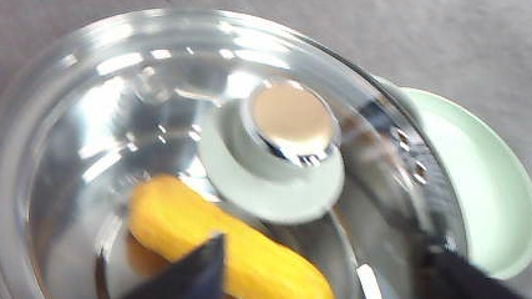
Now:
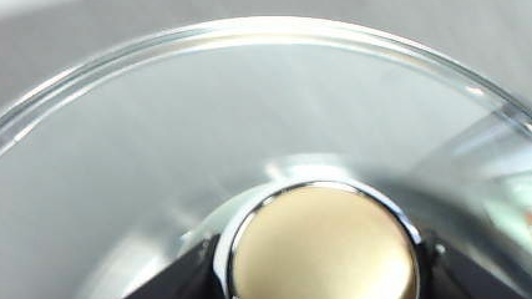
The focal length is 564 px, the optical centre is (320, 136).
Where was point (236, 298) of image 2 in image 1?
moved
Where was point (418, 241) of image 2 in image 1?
moved
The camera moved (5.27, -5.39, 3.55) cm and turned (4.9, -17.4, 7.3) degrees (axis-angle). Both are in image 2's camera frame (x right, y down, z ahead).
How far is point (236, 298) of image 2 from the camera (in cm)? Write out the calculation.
Match in image 1: it moved, so can't triangulate
Estimated depth ≈ 10.1 cm
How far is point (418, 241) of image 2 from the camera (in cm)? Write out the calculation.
Match in image 1: it moved, so can't triangulate
Estimated depth ≈ 11.6 cm
